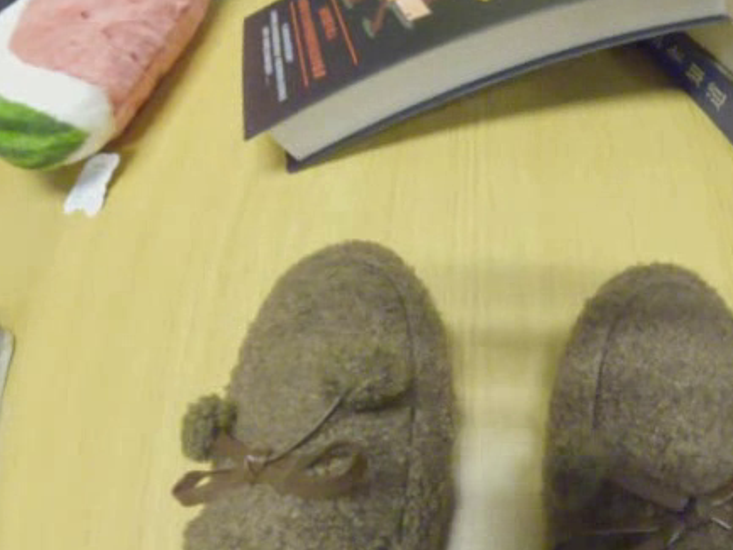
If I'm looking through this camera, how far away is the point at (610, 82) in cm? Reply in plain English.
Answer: The point at (610, 82) sits 30.6 cm from the camera.
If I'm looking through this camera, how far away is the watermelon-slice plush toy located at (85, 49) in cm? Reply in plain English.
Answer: The watermelon-slice plush toy located at (85, 49) sits 28.7 cm from the camera.
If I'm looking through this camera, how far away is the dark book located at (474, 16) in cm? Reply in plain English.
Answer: The dark book located at (474, 16) sits 23.7 cm from the camera.
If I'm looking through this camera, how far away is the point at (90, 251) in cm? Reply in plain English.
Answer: The point at (90, 251) sits 30.7 cm from the camera.
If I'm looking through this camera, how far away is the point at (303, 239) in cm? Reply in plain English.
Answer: The point at (303, 239) sits 27.4 cm from the camera.
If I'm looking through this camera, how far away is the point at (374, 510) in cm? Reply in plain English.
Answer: The point at (374, 510) sits 12.8 cm from the camera.
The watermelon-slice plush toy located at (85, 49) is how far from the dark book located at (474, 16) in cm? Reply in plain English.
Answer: The vector from the dark book located at (474, 16) to the watermelon-slice plush toy located at (85, 49) has a length of 23.4 cm.
